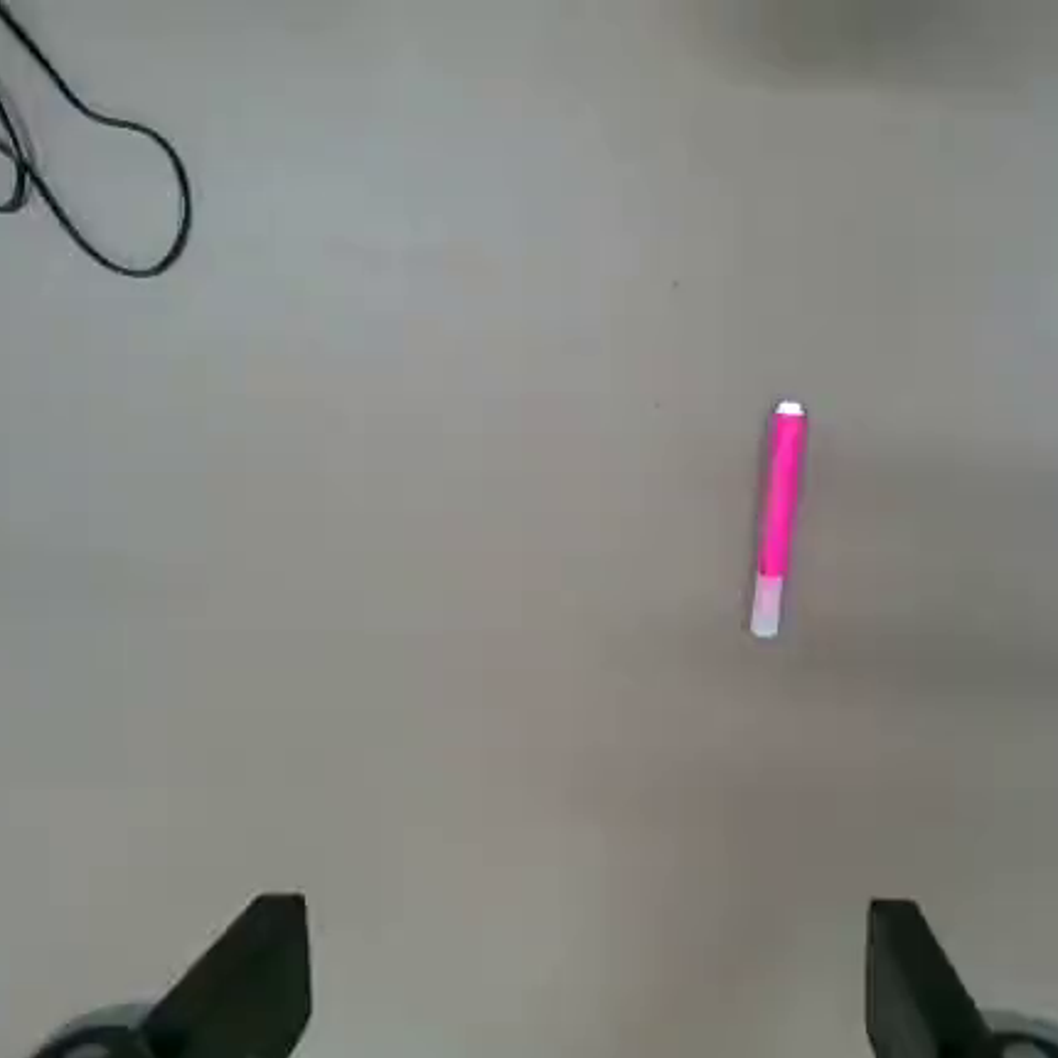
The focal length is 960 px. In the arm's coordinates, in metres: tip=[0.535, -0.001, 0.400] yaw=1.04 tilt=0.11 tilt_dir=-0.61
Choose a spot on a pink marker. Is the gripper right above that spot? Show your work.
Pink marker: at (791, 424)
Where the gripper would land: (647, 526)
Gap right in the picture ≈ 0.079 m
Gap up in the picture ≈ 0.058 m
Picture right, in the arm's axes = (cos(yaw), sin(yaw)) = (cos(1.04), sin(1.04)) = (0.506, 0.862)
Picture up, in the arm's axes = (-sin(yaw), cos(yaw)) = (-0.862, 0.506)
Move = gap right × picture right + gap up × picture up = 0.079 × (0.506, 0.862) + 0.058 × (-0.862, 0.506) = (-0.010, 0.097) m
Target = tip + move = (0.535, -0.001) + (-0.010, 0.097) = (0.525, 0.096) m
Length of the move = √((-0.010)² + 0.097²) = 0.098 m
Lined up (within 0.02 m)? 0.098 ≥ 0.02, so no
